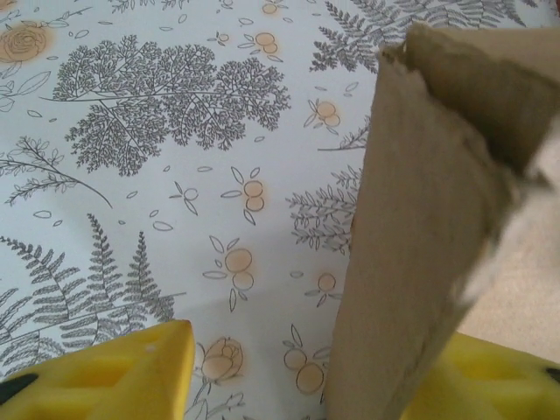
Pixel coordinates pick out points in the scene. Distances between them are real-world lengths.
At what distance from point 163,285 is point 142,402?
0.099 metres

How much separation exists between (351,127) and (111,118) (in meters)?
0.131

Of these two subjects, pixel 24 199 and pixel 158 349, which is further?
pixel 24 199

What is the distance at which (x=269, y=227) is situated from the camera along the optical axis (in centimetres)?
16.9

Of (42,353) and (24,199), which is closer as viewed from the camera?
(42,353)

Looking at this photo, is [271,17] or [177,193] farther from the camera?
[271,17]

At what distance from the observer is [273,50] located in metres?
0.202

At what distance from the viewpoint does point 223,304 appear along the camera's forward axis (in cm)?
15.7

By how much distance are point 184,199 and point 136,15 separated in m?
0.127

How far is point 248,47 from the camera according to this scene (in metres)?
0.202

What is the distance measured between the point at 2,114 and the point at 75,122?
0.041 metres

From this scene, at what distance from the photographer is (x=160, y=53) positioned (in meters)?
0.199

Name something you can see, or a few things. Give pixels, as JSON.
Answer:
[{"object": "paper box", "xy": [420, 219]}]

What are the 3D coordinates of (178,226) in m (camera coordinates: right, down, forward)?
(-0.051, 0.008, 0.167)

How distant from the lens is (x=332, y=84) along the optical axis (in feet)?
0.641

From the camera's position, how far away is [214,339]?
0.499 feet

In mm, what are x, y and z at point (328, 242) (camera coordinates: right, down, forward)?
(22, 16, 167)

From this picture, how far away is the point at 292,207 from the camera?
172 millimetres
